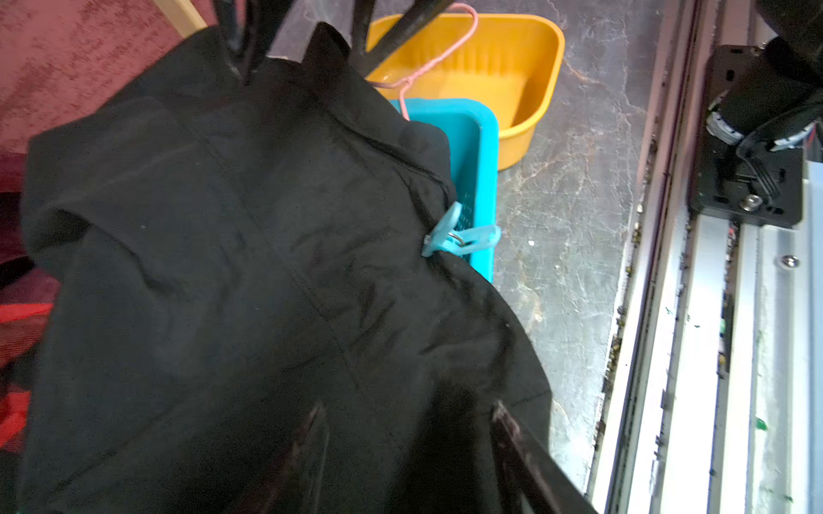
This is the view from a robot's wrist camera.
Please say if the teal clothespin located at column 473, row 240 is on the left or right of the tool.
Right, I think.
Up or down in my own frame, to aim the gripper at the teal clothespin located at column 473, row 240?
The gripper should go up.
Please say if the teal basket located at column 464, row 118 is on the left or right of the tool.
Right, I think.
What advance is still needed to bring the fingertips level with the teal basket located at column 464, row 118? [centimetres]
18.3 cm ahead.
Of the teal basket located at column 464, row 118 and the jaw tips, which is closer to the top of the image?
The teal basket located at column 464, row 118 is closer to the top edge than the jaw tips.
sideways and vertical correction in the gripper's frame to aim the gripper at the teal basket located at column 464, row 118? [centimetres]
The gripper should go 4.4 cm to the right and 7.5 cm up.
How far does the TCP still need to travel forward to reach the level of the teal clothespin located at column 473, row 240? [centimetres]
8.7 cm ahead.
